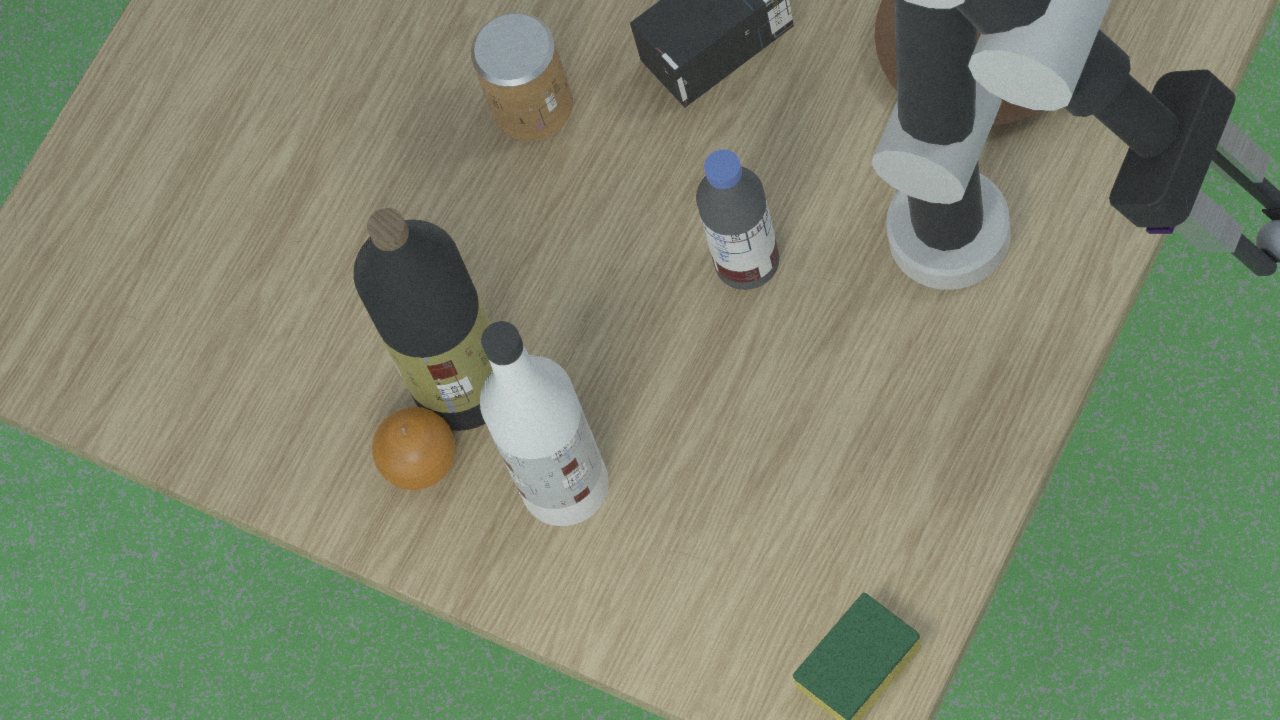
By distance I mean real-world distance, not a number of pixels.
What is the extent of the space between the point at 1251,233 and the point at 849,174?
2.839 ft

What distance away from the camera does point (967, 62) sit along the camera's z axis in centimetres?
242.3

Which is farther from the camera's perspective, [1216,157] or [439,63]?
[439,63]

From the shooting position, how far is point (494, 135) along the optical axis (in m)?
2.854

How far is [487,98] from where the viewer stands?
2.803m

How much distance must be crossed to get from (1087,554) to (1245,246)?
95.2 cm

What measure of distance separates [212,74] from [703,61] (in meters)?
0.468

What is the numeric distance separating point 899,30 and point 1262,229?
348 millimetres

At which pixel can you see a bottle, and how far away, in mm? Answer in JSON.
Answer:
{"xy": [737, 222], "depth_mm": 2640}

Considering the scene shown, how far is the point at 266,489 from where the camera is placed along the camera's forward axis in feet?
8.998

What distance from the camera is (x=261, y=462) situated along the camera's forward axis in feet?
9.035

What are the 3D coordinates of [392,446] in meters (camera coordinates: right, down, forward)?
(-0.209, 0.073, 2.672)

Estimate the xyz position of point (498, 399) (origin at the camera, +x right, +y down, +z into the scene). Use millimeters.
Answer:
(-112, 31, 2499)

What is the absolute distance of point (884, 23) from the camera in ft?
9.255

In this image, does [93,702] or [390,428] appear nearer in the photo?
[390,428]

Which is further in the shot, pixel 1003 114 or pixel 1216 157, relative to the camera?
pixel 1003 114

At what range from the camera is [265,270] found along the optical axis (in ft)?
9.288

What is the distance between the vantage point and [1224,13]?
110.16 inches
